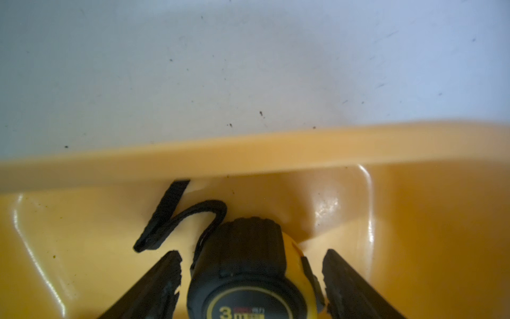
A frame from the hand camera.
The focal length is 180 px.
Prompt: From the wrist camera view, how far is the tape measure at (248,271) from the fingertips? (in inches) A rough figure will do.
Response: approx. 1 inch

